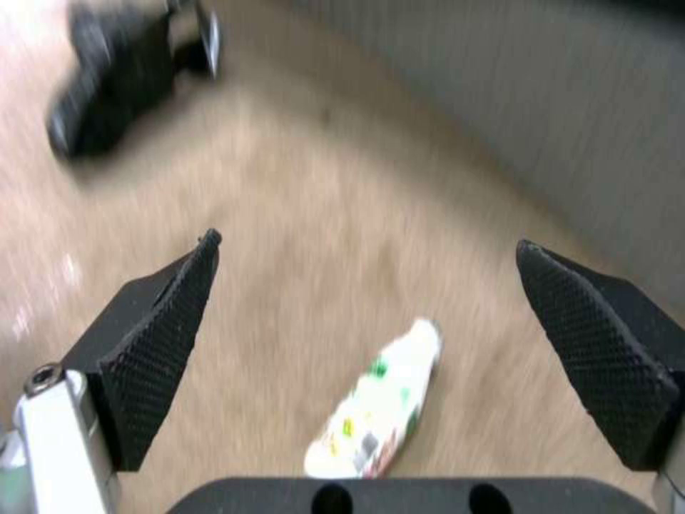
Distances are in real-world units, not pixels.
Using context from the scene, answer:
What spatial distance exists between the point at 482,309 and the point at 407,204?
0.119m

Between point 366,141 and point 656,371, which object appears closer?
point 656,371

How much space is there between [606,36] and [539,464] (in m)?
0.279

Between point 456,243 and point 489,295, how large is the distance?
0.177 ft

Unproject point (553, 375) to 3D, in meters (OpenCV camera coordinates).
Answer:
(0.180, 0.076, 0.298)

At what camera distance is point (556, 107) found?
0.360 meters

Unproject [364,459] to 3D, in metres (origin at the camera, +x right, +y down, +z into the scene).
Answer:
(0.014, 0.108, 0.247)

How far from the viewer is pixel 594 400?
0.089m

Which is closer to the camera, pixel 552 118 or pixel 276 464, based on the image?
pixel 276 464

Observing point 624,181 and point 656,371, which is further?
point 624,181

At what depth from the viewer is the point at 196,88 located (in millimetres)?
501

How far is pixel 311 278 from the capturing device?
13.51 inches

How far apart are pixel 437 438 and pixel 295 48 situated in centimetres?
47.7

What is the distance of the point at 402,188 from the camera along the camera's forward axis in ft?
1.328

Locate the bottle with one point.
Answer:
(379, 410)

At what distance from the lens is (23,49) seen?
20.70 inches

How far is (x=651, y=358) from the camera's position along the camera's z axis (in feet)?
0.234

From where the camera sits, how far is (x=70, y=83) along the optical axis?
16.62 inches
